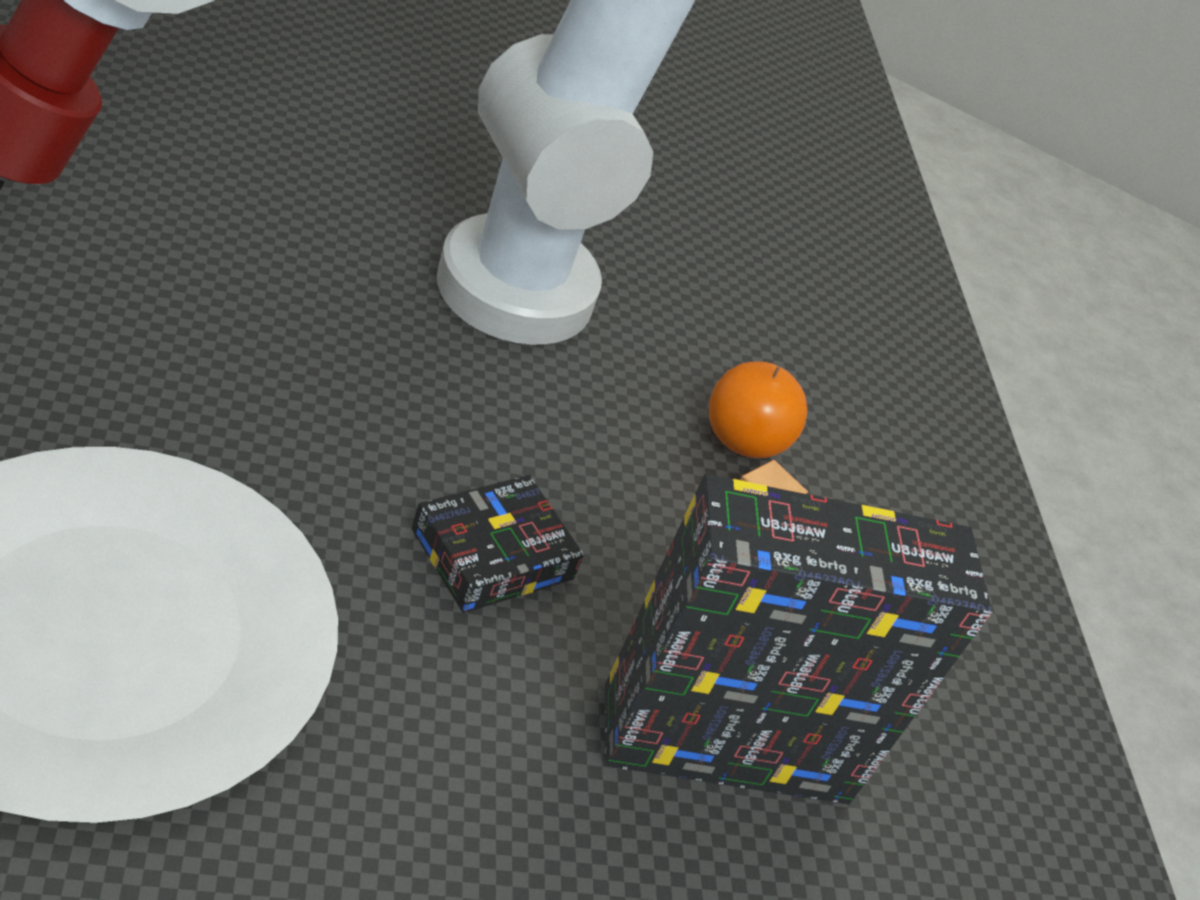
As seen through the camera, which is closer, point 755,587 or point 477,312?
point 755,587

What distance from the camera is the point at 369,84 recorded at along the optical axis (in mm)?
1315

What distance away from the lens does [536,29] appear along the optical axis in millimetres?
1468

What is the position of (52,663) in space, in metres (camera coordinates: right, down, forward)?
(-0.306, 0.119, 0.813)

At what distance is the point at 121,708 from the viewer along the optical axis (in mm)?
805

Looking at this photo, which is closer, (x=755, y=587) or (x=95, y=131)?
(x=755, y=587)

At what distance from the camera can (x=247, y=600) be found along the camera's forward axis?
876mm

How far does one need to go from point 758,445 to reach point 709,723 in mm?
283

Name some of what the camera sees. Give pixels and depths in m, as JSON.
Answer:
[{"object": "box", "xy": [790, 640], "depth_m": 0.785}]

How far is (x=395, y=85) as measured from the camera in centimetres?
132.6

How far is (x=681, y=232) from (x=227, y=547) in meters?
0.554

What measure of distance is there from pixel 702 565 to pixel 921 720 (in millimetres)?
294

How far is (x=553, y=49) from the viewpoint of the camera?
39.55 inches

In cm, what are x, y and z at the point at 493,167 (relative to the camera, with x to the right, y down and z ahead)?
(-9.4, -24.8, 127.7)

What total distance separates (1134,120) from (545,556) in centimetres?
280.8

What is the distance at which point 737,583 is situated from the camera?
752 millimetres

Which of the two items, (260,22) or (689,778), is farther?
(260,22)

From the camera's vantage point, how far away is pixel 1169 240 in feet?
10.851
